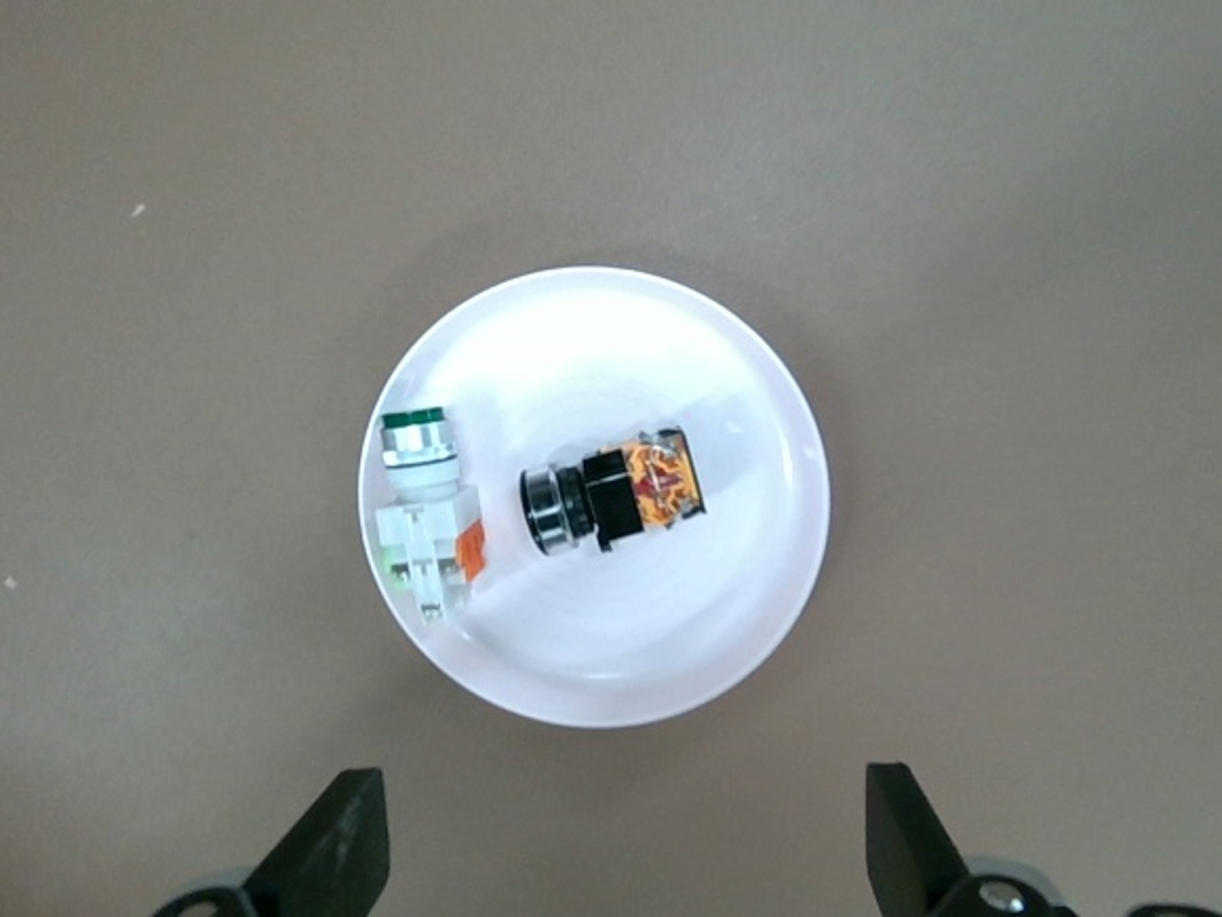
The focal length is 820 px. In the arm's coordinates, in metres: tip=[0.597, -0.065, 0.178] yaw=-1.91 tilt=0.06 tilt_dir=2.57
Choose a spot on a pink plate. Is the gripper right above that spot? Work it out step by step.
Pink plate: pixel (633, 692)
Going straight down, the gripper lands at: (654, 550)
Error right in the image ≈ -0.010 m
Error up in the image ≈ -0.061 m
Image right, in the arm's axes = (cos(yaw), sin(yaw)) = (cos(-1.91), sin(-1.91)) = (-0.333, -0.943)
Image up, in the arm's axes = (-sin(yaw), cos(yaw)) = (0.943, -0.333)
Move = error right * image right + error up * image up = -0.010 * (-0.333, -0.943) + (-0.061) * (0.943, -0.333) = (-0.054, 0.030) m
Target = tip + move = (0.597, -0.065) + (-0.054, 0.030) = (0.543, -0.035) m
Length of the move = sqrt((-0.054)^2 + 0.030^2) = 0.062 m
Lined up (within 0.02 m)? 0.062 >= 0.02, so no
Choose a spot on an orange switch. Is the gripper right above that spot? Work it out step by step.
Orange switch: pixel (616, 492)
Going straight down, the gripper lands at: (654, 550)
Error right in the image ≈ -0.013 m
Error up in the image ≈ 0.030 m
Image right, in the arm's axes = (cos(yaw), sin(yaw)) = (cos(-1.91), sin(-1.91)) = (-0.333, -0.943)
Image up, in the arm's axes = (-sin(yaw), cos(yaw)) = (0.943, -0.333)
Move = error right * image right + error up * image up = -0.013 * (-0.333, -0.943) + 0.030 * (0.943, -0.333) = (0.033, 0.002) m
Target = tip + move = (0.597, -0.065) + (0.033, 0.002) = (0.630, -0.063) m
Length of the move = sqrt(0.033^2 + 0.002^2) = 0.033 m
Lined up (within 0.02 m)? 0.033 >= 0.02, so no
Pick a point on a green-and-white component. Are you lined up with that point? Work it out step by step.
Green-and-white component: pixel (428, 513)
Going straight down, the gripper lands at: (654, 550)
Error right in the image ≈ -0.083 m
Error up in the image ≈ 0.025 m
Image right, in the arm's axes = (cos(yaw), sin(yaw)) = (cos(-1.91), sin(-1.91)) = (-0.333, -0.943)
Image up, in the arm's axes = (-sin(yaw), cos(yaw)) = (0.943, -0.333)
Move = error right * image right + error up * image up = -0.083 * (-0.333, -0.943) + 0.025 * (0.943, -0.333) = (0.051, 0.070) m
Target = tip + move = (0.597, -0.065) + (0.051, 0.070) = (0.648, 0.005) m
Length of the move = sqrt(0.051^2 + 0.070^2) = 0.087 m
Lined up (within 0.02 m)? 0.087 >= 0.02, so no
